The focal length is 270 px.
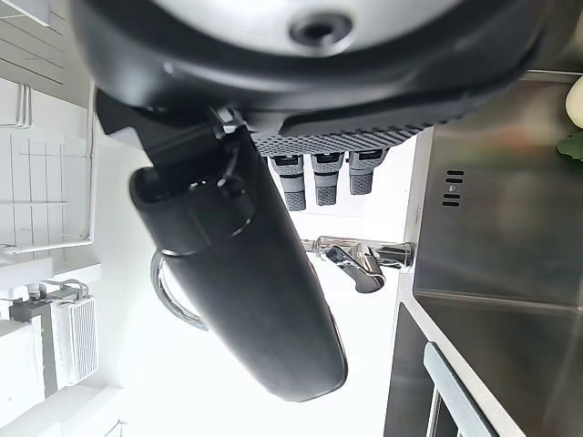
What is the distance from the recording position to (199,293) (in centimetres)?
6.7

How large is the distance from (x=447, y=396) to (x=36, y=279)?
1.488 metres

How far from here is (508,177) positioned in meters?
0.347

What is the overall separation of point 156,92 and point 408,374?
1.528 ft

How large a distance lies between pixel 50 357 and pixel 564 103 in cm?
182.3

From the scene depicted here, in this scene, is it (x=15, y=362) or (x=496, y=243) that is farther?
(x=15, y=362)

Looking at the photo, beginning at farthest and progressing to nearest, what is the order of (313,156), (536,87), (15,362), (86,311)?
(86,311) → (15,362) → (536,87) → (313,156)

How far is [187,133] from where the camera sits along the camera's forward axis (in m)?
0.052

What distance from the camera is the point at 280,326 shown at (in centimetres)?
7.2

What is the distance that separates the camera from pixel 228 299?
0.217 feet

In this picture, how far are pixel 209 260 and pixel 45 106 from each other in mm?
1681

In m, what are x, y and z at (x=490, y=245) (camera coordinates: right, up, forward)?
(0.260, -0.024, 0.357)

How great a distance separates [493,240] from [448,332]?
0.153 meters

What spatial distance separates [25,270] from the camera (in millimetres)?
1086

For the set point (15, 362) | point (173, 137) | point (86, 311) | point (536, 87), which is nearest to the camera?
point (173, 137)

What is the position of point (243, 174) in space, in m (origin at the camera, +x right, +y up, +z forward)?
(-0.010, 0.011, 0.058)

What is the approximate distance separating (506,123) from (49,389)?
183.2 cm

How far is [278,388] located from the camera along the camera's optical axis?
8.7cm

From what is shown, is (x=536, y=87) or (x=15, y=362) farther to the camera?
(x=15, y=362)

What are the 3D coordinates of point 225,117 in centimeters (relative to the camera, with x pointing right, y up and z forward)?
(-1.3, 2.2, 5.6)

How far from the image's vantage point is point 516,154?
0.344 m

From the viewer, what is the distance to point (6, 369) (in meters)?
1.045
